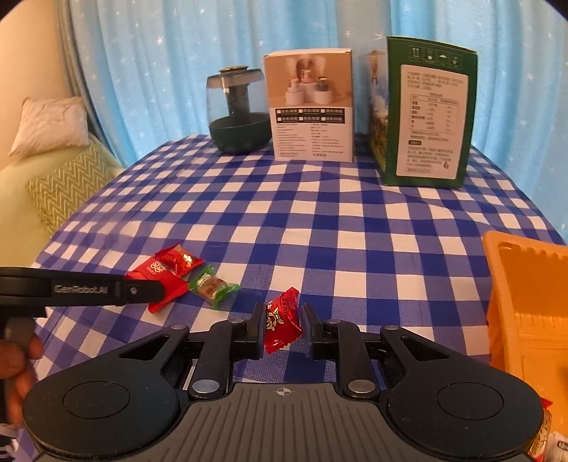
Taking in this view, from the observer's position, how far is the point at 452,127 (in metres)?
0.267

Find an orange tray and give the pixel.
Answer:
(525,284)

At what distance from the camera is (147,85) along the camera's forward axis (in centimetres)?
82.8

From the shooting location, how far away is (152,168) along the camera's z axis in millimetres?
494

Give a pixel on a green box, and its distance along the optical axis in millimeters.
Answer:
(429, 113), 263 millimeters

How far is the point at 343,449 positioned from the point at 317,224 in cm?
25.9

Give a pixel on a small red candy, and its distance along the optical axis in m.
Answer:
(282, 318), 0.133 m

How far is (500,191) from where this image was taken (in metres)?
0.313

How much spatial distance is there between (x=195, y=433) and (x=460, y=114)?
1.252ft

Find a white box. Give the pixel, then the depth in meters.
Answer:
(312, 106), 0.366 meters

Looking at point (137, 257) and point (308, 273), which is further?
point (137, 257)

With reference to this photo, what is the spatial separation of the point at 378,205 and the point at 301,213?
0.094 metres

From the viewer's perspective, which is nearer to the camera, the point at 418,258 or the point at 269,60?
the point at 418,258

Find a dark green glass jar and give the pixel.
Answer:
(240, 113)

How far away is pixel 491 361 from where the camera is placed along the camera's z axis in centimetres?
14.5

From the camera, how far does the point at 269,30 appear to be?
525mm

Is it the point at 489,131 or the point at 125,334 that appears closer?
the point at 125,334

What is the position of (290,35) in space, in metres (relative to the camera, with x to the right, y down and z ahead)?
(0.020, -0.553, 0.538)

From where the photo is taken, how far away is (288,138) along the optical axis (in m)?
0.411

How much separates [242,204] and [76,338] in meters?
0.255

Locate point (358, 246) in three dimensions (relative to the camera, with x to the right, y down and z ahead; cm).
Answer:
(7.5, 0.1, 25.6)

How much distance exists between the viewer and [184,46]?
0.645 metres
